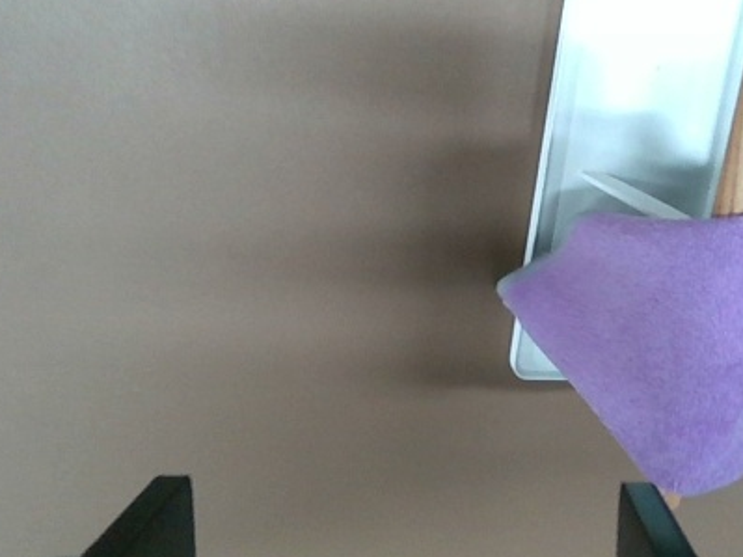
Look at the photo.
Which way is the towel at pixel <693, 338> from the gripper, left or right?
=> Right!
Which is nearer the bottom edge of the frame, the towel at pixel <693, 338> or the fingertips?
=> The fingertips are closer to the bottom edge than the towel at pixel <693, 338>.
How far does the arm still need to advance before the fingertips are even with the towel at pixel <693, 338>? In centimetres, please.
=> Close to 12.1 cm.
